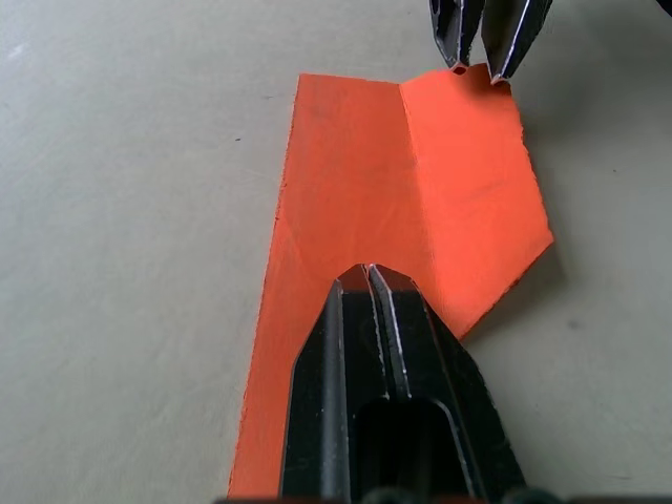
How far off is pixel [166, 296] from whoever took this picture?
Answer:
100mm
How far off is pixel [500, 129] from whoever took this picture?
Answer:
129mm
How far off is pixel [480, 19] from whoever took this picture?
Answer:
132mm
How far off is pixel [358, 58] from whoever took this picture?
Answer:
161mm
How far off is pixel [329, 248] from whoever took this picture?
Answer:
106mm
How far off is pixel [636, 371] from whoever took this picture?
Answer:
94mm
